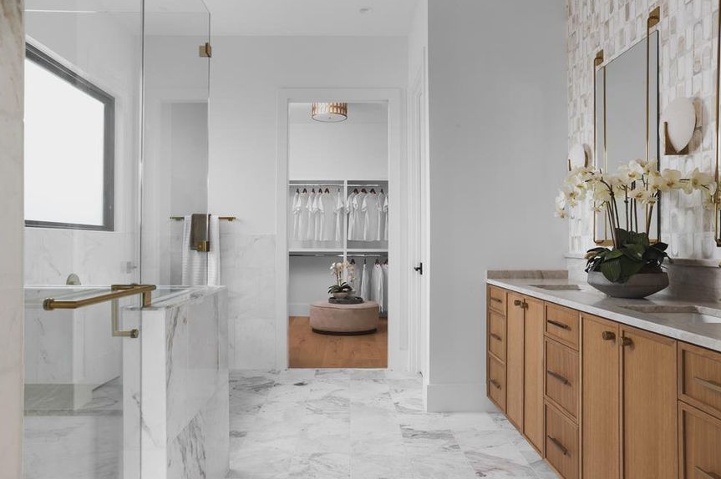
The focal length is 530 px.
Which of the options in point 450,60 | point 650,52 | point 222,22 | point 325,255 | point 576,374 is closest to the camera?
point 576,374

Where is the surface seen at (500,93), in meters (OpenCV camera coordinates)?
(0.87, -0.91, 3.26)

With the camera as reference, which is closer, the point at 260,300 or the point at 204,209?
the point at 204,209

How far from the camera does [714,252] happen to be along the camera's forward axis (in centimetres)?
195

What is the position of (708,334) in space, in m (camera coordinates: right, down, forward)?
(0.82, 0.22, 1.24)

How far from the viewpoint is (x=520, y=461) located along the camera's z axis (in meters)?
2.53

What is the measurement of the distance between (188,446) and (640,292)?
178 centimetres

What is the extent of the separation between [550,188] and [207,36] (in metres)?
2.16

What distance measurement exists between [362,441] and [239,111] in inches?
109

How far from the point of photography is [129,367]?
5.33ft

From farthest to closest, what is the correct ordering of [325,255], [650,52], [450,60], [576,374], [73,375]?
1. [325,255]
2. [450,60]
3. [650,52]
4. [576,374]
5. [73,375]

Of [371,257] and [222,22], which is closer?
[222,22]

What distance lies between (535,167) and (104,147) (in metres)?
2.54

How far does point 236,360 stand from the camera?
14.1 feet

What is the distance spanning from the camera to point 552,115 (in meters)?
3.27

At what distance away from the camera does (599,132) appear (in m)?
2.85

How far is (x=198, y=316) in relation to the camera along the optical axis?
2.04 meters

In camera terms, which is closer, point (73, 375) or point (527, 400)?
point (73, 375)

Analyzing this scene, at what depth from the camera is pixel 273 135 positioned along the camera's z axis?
14.0ft

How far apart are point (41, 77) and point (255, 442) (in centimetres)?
210

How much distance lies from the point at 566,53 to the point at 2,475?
3.40 metres

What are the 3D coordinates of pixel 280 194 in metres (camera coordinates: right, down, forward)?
(-0.65, -0.37, 4.24)

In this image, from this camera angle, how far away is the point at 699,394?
1.25 m
